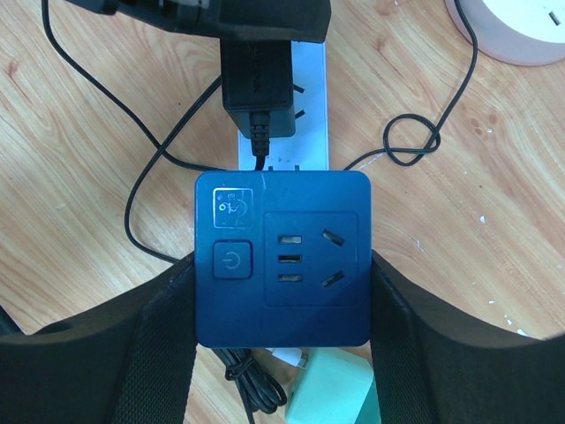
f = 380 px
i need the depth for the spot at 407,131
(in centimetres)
20.5
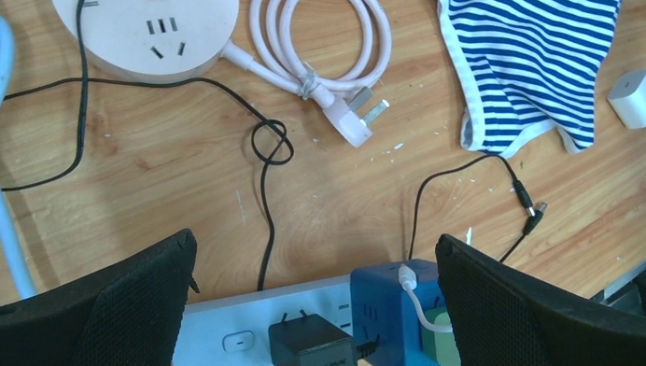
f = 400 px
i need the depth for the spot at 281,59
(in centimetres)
27.1
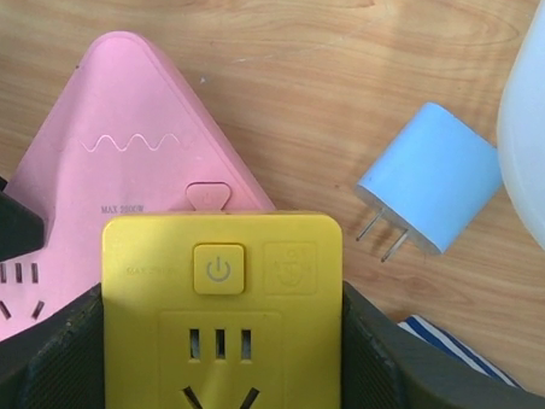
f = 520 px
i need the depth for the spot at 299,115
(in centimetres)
21.3
